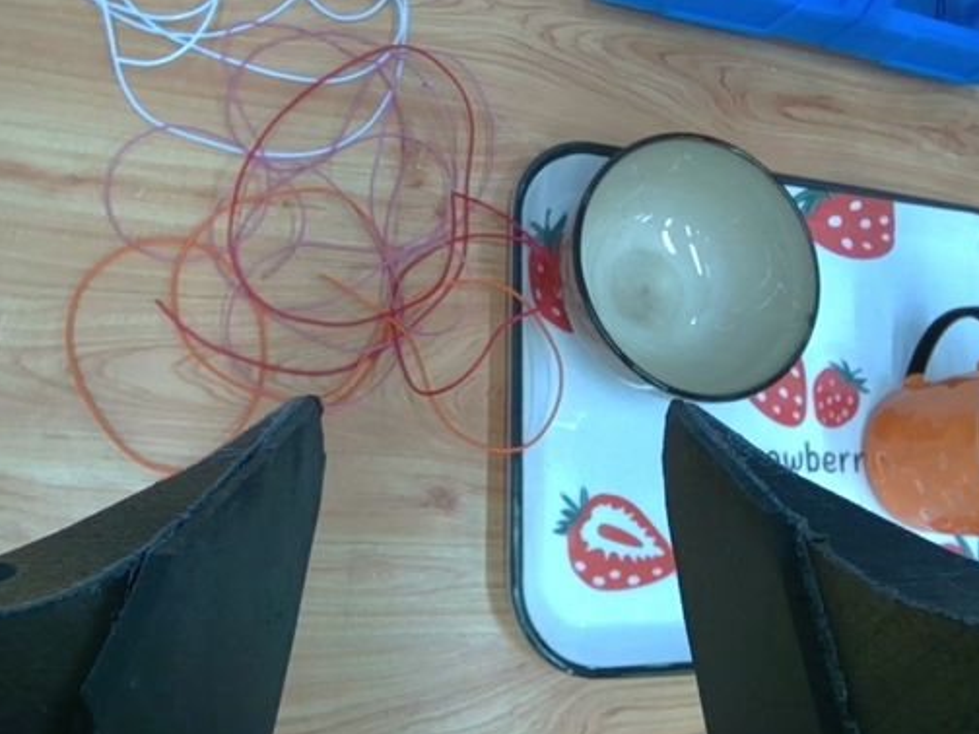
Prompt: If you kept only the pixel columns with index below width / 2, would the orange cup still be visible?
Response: no

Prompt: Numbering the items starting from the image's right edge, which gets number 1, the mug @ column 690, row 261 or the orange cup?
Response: the orange cup

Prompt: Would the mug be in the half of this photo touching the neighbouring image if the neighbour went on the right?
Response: yes

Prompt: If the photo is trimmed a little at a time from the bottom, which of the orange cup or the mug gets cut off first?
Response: the orange cup

